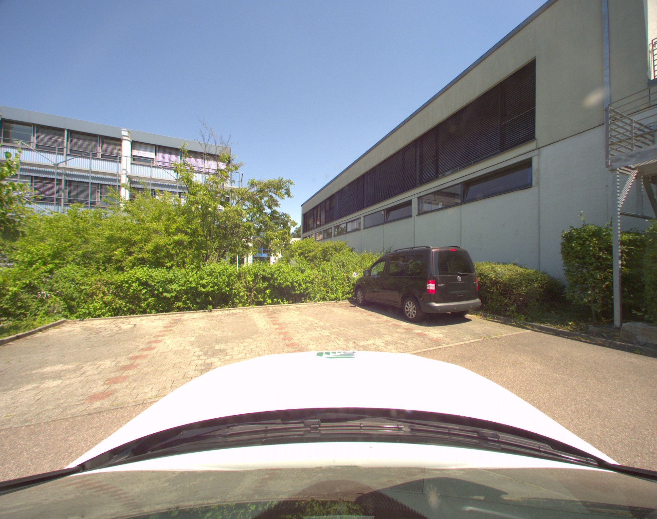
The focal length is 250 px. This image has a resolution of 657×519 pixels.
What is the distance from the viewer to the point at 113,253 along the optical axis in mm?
7676

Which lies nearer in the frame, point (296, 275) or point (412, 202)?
point (296, 275)

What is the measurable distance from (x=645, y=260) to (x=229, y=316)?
8.77 m

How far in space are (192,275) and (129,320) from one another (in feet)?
6.13

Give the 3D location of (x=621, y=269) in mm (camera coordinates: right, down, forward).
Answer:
(5740, 220, 4893)

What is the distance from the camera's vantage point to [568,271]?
5313mm

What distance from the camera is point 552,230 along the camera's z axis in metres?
7.45

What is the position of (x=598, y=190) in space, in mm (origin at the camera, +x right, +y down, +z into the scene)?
(6917, -1744, 6405)

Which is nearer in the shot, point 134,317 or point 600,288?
point 600,288

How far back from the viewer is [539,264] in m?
7.77

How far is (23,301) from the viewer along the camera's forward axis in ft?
20.5

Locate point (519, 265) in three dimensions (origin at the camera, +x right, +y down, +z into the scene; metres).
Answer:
(5.47, 0.23, 7.23)

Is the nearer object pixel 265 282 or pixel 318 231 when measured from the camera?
pixel 265 282

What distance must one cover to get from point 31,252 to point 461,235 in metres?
14.7

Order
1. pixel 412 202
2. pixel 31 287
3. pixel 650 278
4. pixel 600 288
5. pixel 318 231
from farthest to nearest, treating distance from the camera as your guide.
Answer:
pixel 318 231
pixel 412 202
pixel 31 287
pixel 600 288
pixel 650 278

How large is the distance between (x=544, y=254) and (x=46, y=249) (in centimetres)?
1514

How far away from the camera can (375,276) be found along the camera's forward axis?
7.76 meters

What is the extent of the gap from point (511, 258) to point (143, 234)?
12.1 meters

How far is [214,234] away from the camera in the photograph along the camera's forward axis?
33.3 ft

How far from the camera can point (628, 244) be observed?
16.6ft

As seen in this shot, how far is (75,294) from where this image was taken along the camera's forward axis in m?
6.56

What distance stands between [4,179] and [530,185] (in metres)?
12.9

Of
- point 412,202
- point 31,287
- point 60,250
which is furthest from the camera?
point 412,202
